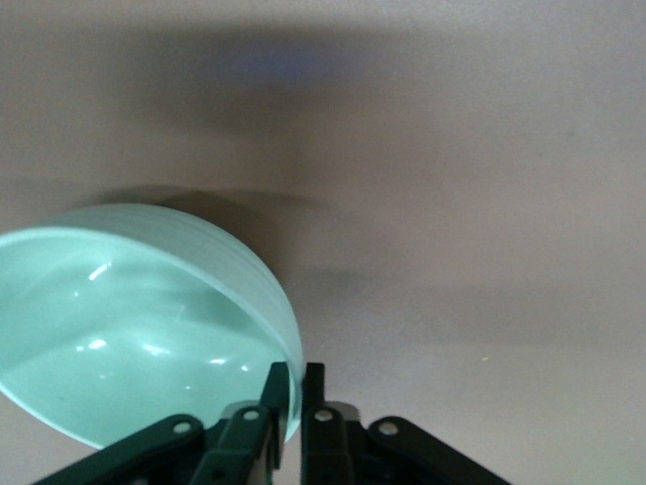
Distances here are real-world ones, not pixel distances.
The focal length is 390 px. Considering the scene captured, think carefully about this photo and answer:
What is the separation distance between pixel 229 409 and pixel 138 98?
0.385 feet

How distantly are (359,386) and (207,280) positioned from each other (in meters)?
0.139

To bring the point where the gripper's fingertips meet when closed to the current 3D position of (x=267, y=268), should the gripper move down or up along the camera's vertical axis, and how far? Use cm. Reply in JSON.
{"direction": "up", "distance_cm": 4.9}

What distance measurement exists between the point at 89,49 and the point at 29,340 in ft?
0.379

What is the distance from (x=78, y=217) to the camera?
12.7 centimetres

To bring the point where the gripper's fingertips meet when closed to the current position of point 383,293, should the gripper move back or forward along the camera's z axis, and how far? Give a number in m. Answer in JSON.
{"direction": "forward", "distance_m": 0.024}

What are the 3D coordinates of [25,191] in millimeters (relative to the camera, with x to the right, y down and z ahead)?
(-132, -23, 170)

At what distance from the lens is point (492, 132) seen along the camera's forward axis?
0.145 m

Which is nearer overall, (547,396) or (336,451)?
(336,451)

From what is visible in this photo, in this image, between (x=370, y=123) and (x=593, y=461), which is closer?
(x=370, y=123)

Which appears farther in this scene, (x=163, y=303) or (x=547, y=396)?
(x=547, y=396)

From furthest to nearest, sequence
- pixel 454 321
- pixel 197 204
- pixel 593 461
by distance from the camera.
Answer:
pixel 593 461, pixel 454 321, pixel 197 204

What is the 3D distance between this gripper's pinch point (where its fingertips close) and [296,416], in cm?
2.1

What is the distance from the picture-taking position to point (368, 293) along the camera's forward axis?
7.42 inches

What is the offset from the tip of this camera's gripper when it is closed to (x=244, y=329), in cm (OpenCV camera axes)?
(-2.8, -1.8, 2.5)

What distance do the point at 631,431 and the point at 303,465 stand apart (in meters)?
0.243

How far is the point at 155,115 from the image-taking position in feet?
0.488

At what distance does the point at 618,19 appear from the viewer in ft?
0.405

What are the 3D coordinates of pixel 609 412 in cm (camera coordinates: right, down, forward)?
(16.5, 9.8, 22.5)

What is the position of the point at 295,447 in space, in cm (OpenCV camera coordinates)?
(-2.1, 13.7, 26.3)

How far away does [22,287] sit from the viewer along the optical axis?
0.149m

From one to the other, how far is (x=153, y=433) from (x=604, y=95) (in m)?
0.181

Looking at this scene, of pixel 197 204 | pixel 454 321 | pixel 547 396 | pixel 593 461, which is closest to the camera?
pixel 197 204

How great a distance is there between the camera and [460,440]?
24.7 cm

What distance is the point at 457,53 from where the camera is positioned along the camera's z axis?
0.131 meters

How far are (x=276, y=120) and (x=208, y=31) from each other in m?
0.037

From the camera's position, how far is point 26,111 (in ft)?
0.495
